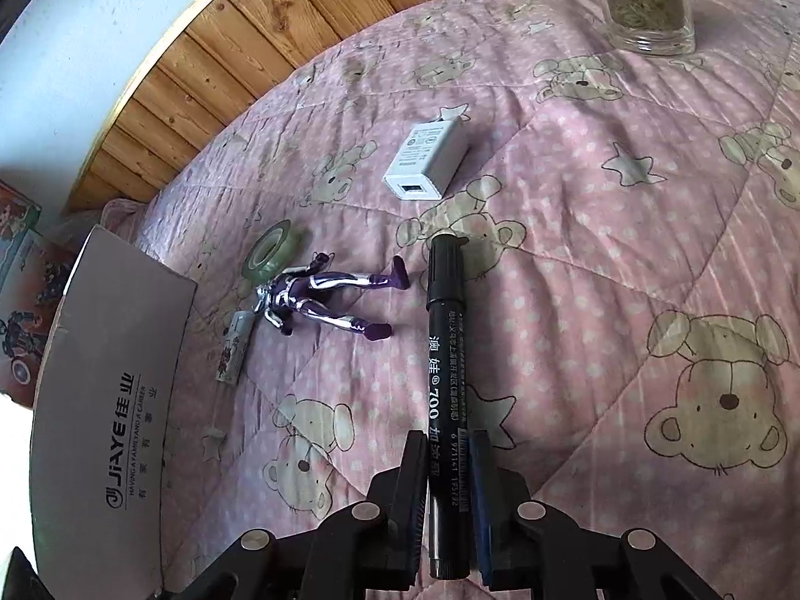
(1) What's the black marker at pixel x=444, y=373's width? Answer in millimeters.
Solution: My estimate is 13 millimeters.
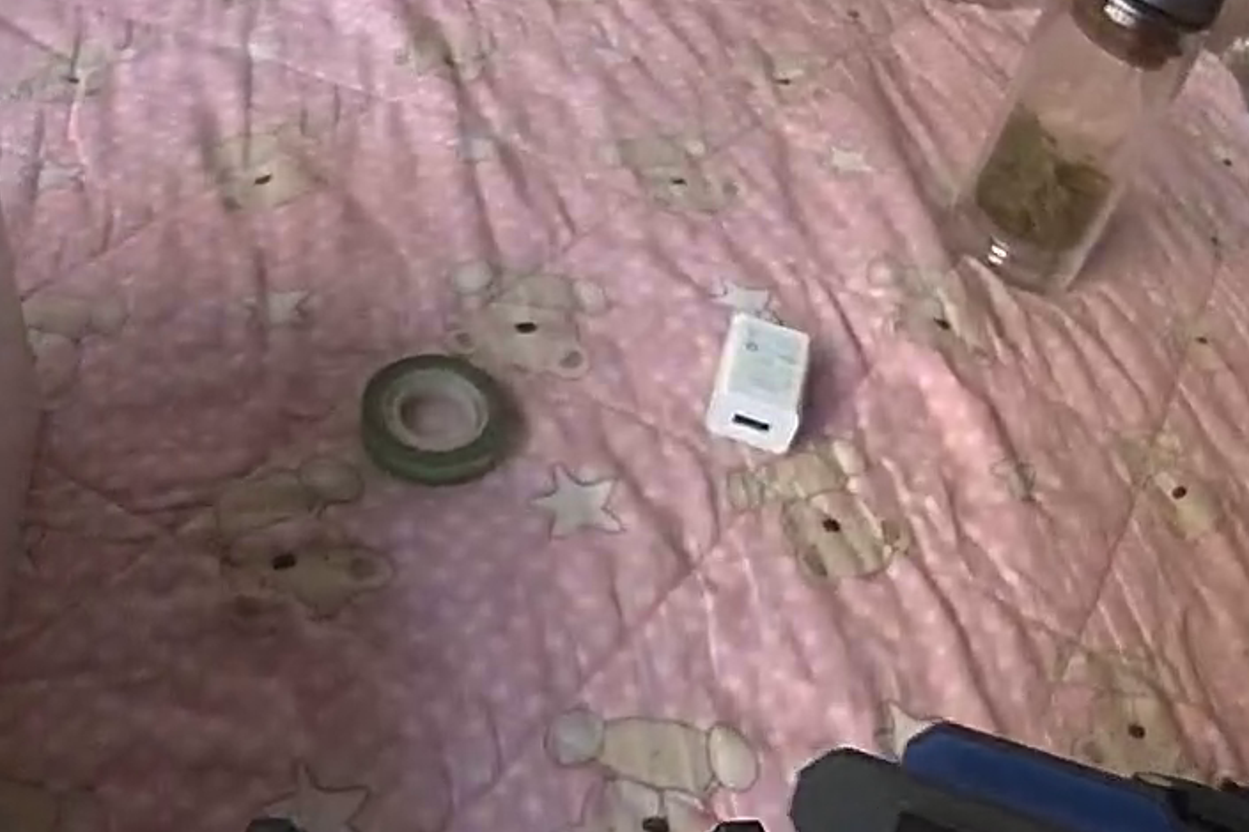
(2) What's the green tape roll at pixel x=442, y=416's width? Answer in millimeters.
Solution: My estimate is 49 millimeters.
